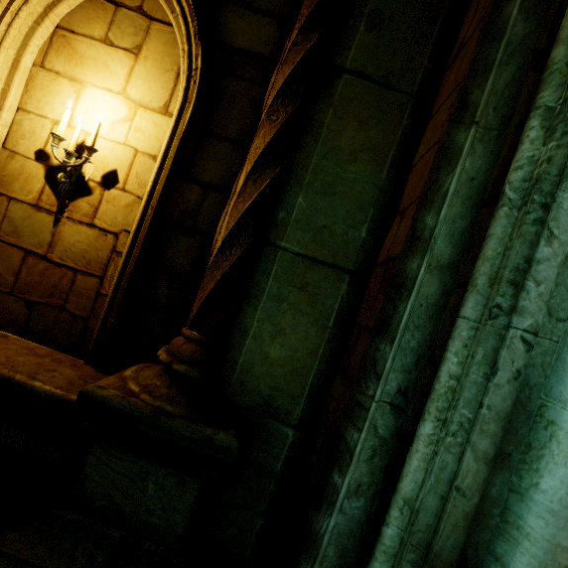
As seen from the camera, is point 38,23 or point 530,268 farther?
point 38,23

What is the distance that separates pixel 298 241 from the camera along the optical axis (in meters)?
2.37

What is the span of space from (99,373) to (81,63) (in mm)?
3094

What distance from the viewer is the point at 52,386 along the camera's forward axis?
7.71 feet

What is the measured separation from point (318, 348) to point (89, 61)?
11.9 feet

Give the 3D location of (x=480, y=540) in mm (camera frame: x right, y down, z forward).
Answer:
(547, 717, 855)

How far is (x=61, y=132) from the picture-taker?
123 inches

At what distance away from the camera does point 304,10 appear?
109 inches

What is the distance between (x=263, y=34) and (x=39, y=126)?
2407 mm

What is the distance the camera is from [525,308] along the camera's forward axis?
34.4 inches

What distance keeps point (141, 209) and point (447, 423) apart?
2.95m

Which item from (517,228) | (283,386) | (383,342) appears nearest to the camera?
(517,228)

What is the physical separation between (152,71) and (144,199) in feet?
4.52

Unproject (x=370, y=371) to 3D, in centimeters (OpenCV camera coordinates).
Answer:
(40, 40, 143)

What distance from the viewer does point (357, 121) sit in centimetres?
241

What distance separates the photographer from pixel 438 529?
867mm

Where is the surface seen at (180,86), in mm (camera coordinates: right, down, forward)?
(-1013, -1920, 3195)

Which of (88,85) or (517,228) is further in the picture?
(88,85)

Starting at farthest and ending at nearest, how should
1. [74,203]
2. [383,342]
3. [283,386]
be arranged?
[74,203] > [283,386] > [383,342]

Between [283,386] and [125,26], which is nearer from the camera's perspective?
[283,386]

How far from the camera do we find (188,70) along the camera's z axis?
3.05m

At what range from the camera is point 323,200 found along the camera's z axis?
7.82 ft

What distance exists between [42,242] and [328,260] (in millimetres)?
2896
